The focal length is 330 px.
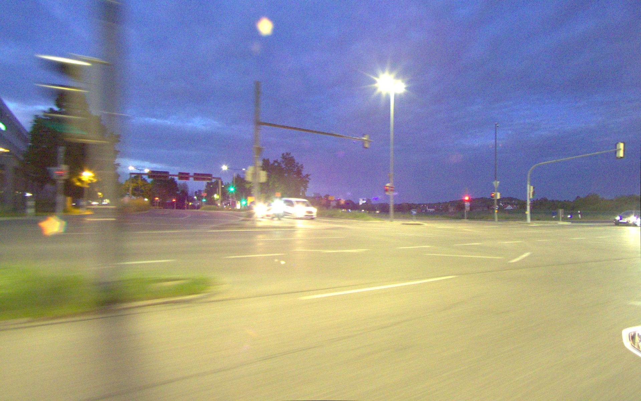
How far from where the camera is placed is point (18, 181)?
33.8 metres

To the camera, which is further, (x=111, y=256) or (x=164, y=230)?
(x=164, y=230)

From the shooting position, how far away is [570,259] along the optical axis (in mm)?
9693

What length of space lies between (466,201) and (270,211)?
33.9 m

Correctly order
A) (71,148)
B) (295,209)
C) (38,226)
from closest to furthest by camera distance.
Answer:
(38,226)
(295,209)
(71,148)

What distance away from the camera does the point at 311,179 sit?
65.6m

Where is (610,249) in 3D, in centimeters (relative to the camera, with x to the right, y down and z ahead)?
(1094, 170, 1251)

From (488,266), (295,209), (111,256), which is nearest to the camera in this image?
(111,256)

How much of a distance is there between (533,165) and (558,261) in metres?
26.6

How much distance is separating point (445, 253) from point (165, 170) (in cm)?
7007

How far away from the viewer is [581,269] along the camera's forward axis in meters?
8.06

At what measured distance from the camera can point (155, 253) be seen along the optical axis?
8.77m

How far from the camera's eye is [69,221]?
56.9 feet

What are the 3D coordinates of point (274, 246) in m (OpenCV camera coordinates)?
(-1.57, 1.36, 10.67)

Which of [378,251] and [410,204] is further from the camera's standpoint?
[410,204]

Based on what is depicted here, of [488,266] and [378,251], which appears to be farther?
[378,251]

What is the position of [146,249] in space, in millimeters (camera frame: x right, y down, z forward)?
(-5026, 1272, 9334)

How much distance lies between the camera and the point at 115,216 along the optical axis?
4.88m

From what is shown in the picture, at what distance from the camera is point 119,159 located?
16.4 feet

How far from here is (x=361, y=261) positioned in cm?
837

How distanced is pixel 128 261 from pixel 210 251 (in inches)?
90.6

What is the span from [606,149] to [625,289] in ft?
93.0

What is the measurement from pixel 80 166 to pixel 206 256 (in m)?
35.3
